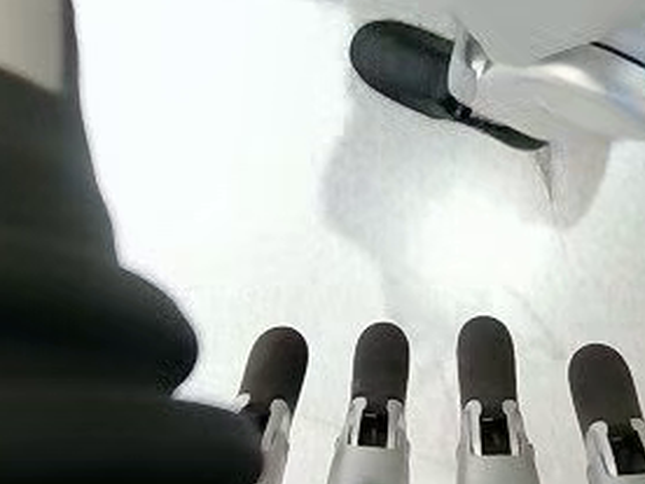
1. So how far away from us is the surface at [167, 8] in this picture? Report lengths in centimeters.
63.6
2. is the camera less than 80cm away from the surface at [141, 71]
yes
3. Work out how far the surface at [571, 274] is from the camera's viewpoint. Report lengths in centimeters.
60.8
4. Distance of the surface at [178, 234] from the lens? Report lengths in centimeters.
66.1
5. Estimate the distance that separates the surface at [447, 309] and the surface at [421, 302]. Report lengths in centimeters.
2.3
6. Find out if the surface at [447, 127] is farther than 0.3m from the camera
yes
